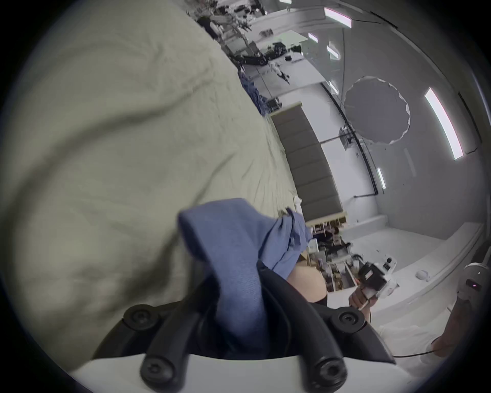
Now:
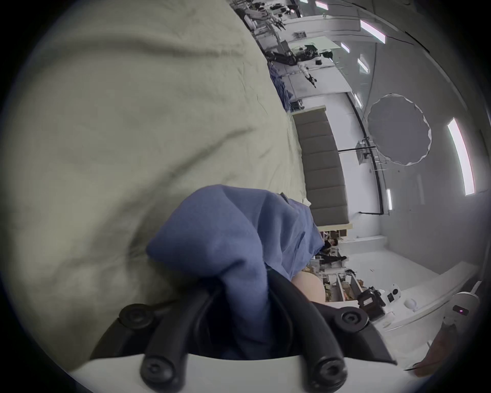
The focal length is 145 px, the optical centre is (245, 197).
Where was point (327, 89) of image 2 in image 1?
[300, 83]
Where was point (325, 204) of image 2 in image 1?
[316, 197]
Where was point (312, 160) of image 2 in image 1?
[297, 157]
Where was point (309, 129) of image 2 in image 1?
[289, 128]
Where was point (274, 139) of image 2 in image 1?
[253, 152]
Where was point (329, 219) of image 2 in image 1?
[323, 211]
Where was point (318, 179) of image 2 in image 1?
[306, 174]
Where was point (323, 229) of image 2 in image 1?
[321, 220]
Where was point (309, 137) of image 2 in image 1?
[290, 135]
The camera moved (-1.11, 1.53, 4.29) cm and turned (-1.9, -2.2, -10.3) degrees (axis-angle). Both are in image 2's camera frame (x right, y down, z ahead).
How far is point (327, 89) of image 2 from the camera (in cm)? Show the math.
Match in image 1: (300, 83)
Lens distortion: too large to triangulate
Depth by eye ≈ 207.8 cm
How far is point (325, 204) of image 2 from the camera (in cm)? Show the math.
Match in image 1: (316, 197)
Lens distortion: too large to triangulate
Depth by eye ≈ 107.3 cm
